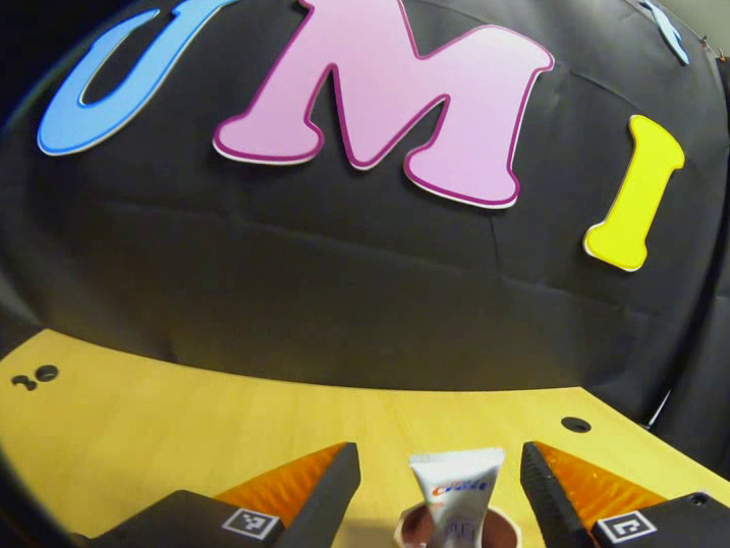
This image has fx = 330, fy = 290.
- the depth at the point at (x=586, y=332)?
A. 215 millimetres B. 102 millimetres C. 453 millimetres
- C. 453 millimetres
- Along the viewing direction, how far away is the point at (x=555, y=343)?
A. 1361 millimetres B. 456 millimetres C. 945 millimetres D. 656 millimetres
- B. 456 millimetres
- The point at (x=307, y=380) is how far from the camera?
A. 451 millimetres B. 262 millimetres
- A. 451 millimetres
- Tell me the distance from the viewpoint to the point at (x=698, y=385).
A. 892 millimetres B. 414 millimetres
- B. 414 millimetres
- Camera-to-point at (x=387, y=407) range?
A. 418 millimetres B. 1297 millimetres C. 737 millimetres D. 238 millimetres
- A. 418 millimetres
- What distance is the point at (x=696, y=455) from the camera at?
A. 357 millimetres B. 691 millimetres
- A. 357 millimetres
